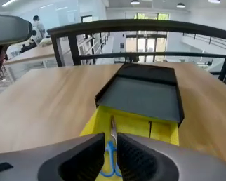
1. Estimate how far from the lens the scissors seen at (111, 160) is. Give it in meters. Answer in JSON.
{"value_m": 0.195}
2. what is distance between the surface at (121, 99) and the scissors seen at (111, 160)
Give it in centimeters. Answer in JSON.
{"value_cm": 13.9}
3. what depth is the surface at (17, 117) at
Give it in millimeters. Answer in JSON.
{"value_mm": 289}
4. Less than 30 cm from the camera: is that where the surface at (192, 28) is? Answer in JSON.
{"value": false}
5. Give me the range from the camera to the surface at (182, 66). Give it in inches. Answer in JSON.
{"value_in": 22.2}
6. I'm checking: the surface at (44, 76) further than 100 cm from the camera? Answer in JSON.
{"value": false}
